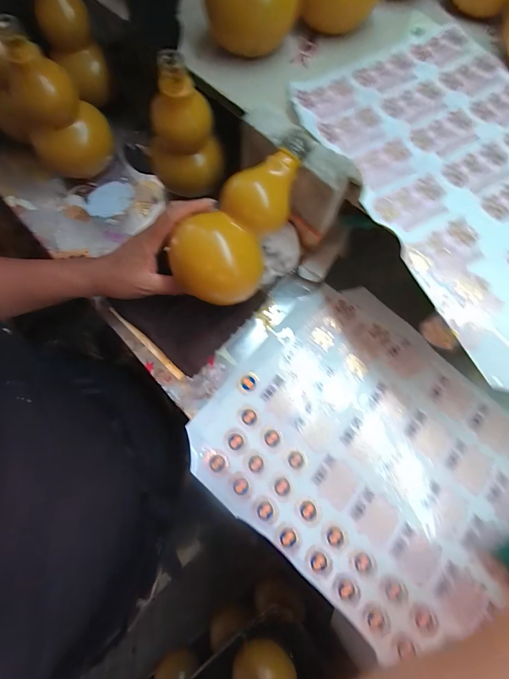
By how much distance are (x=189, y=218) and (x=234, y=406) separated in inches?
8.50

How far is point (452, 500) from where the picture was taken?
0.37 meters

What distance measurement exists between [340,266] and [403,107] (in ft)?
0.65

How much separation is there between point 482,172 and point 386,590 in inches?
16.93

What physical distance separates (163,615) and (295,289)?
0.76 m

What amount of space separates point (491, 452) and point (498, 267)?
0.21 m

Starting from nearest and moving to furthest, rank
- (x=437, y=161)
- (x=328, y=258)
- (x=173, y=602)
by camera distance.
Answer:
(x=437, y=161)
(x=328, y=258)
(x=173, y=602)

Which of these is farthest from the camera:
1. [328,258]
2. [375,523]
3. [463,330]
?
[328,258]

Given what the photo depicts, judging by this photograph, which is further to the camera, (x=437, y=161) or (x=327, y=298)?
(x=327, y=298)

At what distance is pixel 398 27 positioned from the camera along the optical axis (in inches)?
14.05

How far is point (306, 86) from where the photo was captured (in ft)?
1.12

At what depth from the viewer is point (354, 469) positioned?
0.38m

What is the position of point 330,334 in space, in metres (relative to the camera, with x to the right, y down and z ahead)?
(0.098, -0.009, 0.422)

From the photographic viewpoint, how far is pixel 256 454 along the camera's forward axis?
0.37 meters

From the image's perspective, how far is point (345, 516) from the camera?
36.4 centimetres

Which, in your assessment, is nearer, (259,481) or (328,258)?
(259,481)

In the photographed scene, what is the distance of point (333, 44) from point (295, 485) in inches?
19.94

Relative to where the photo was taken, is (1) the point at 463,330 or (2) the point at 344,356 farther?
(2) the point at 344,356

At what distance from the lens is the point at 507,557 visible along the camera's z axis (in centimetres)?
33.6

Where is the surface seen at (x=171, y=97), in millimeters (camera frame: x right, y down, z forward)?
(-86, -251, 309)

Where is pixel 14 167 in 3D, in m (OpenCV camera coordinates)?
(-0.360, -0.258, 0.448)

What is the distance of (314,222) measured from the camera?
0.34 metres

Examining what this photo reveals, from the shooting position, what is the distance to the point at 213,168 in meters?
0.41
